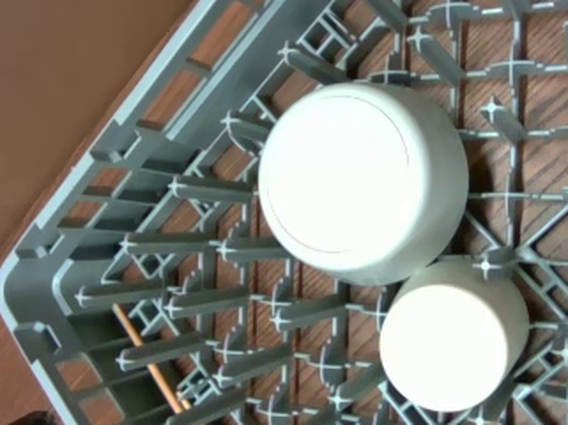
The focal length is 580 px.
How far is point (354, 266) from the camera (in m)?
0.30
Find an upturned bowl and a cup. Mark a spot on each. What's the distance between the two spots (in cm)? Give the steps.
Upturned bowl: pixel (361, 181), depth ≈ 29.1 cm
Cup: pixel (455, 335), depth ≈ 25.6 cm
Offset in the image plane ≈ 8.2 cm
Depth offset = 29.1 − 25.6 = 3.5 cm
Distance = √(offset in the image plane² + depth offset²) = √(8.2² + 3.5²) = 8.9 cm
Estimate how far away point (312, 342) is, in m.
0.40
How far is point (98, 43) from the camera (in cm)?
43.4
